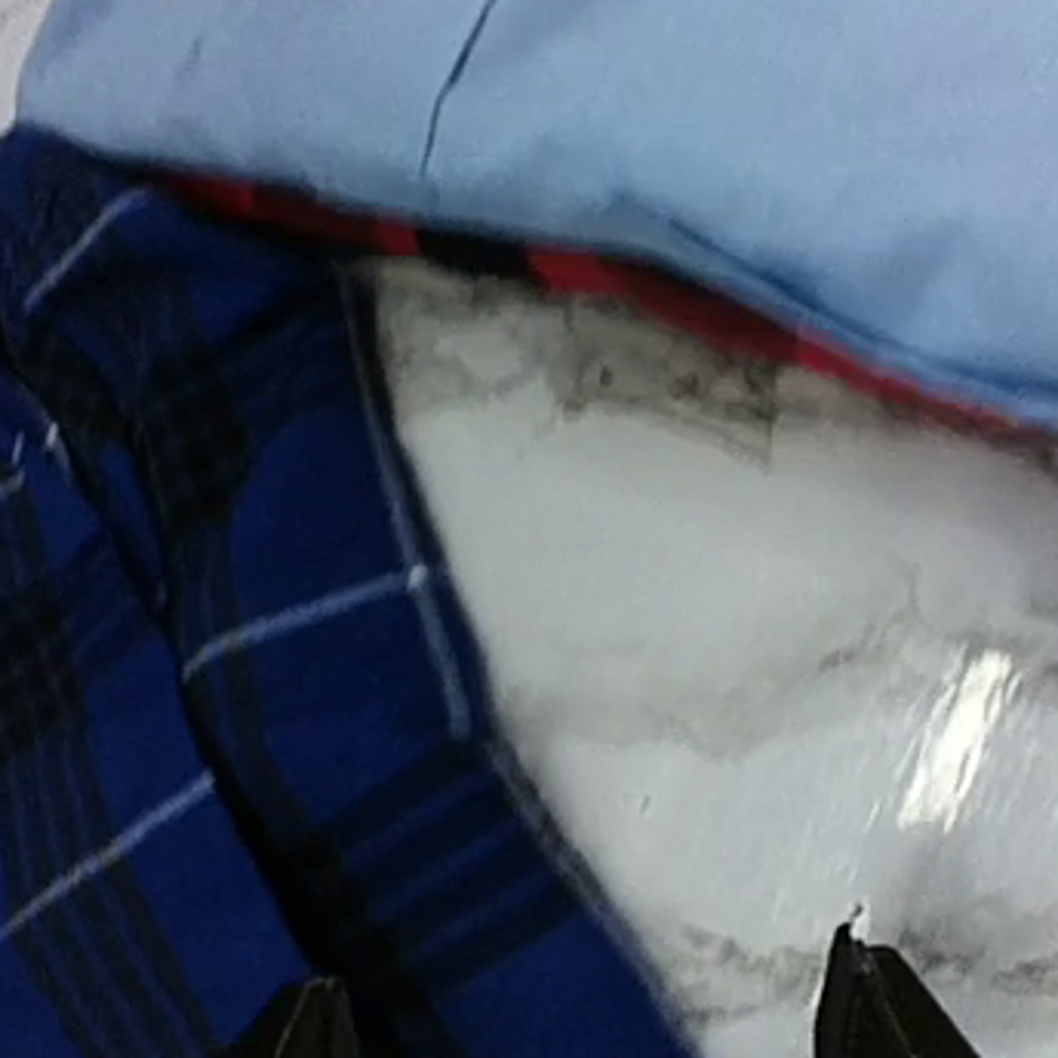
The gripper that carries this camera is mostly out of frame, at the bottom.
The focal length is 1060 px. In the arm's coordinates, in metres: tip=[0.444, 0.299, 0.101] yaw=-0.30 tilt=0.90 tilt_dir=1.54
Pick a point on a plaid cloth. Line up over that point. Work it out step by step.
Plaid cloth: at (115, 745)
Going straight down, the gripper lands at: (724, 972)
Error right in the picture ≈ -0.114 m
Error up in the picture ≈ 0.042 m
Picture right, in the arm's axes = (cos(yaw), sin(yaw)) = (cos(-0.30), sin(-0.30)) = (0.955, -0.296)
Picture up, in the arm's axes = (-sin(yaw), cos(yaw)) = (0.296, 0.955)
Move = error right × picture right + error up × picture up = -0.114 × (0.955, -0.296) + 0.042 × (0.296, 0.955) = (-0.096, 0.074) m
Target = tip + move = (0.444, 0.299) + (-0.096, 0.074) = (0.348, 0.373) m
Length of the move = √((-0.096)² + 0.074²) = 0.121 m
Lined up already (within 0.02 m)? 0.121 ≥ 0.02, so no
